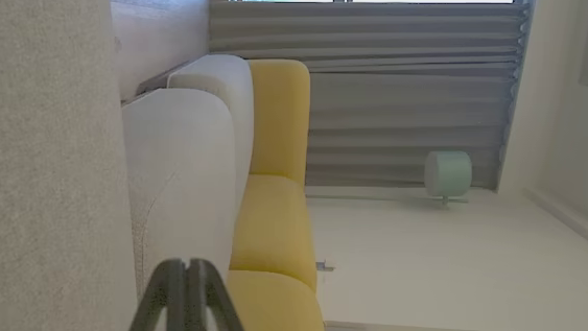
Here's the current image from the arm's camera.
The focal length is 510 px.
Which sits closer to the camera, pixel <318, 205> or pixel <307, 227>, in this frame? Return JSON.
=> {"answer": "pixel <307, 227>"}
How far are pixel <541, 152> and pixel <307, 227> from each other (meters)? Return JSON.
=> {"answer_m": 2.25}
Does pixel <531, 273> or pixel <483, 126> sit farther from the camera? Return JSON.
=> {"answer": "pixel <483, 126>"}
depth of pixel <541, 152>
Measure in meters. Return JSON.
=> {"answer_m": 3.86}
